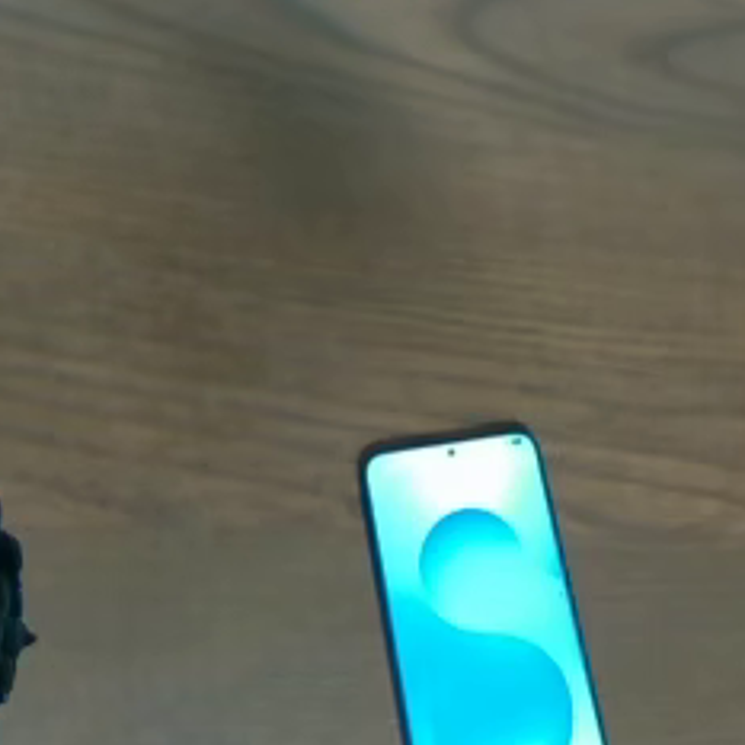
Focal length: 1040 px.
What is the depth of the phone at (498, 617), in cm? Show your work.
Actual span: about 7.5 cm
Opposite edges: (388, 637), (574, 604)
Span in the image = sqrt((574 - 388)^2 + (637 - 604)^2) = 189 px
Distance from the camera = focal length * actual span / span in the image = 1040 * 7.5 / 189 = 41.3 cm
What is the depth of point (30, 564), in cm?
35.8
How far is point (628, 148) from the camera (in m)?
0.524
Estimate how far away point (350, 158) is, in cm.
46.8
